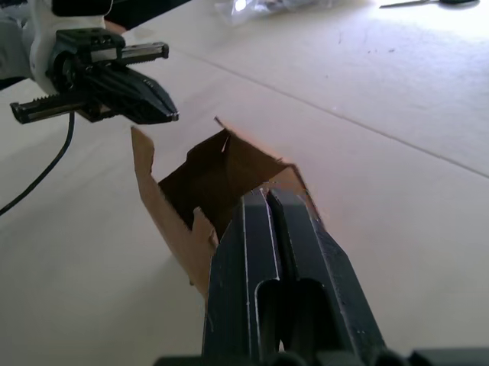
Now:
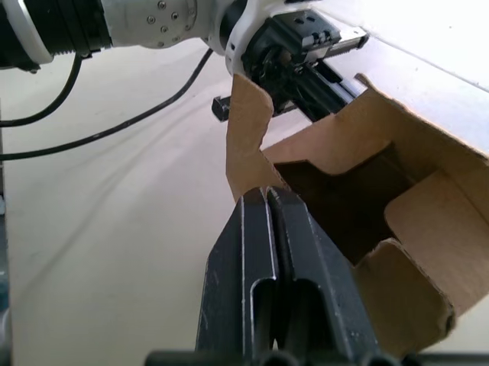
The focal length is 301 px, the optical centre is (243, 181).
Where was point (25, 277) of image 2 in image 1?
out of view
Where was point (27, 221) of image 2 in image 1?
out of view
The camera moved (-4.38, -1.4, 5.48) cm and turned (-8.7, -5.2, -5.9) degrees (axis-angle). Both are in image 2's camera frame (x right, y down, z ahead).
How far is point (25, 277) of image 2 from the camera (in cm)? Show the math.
Same point in image 1: out of view, so can't triangulate
Depth ≈ 20.2 cm
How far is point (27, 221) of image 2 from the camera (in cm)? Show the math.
Same point in image 1: out of view, so can't triangulate
Depth ≈ 23.3 cm
